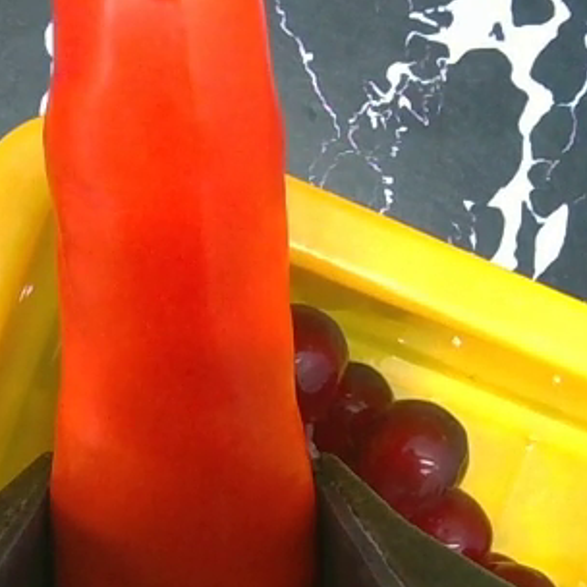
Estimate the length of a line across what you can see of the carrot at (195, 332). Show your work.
Actual span ≈ 2.9 cm
Opposite edges: (60, 335), (291, 331)
Apparent span = √((291 - 60)² + (335 - 331)²) = 231 px
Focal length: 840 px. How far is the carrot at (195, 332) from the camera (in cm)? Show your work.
Depth = focal length · actual span / apparent span = 840 · 2.9 / 231 = 10.5 cm
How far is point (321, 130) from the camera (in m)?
0.183
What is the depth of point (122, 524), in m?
0.107
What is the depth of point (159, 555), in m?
0.107
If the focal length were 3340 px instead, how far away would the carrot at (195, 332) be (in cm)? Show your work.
Depth = focal length · actual span / apparent span = 3340 · 2.9 / 231 = 41.9 cm
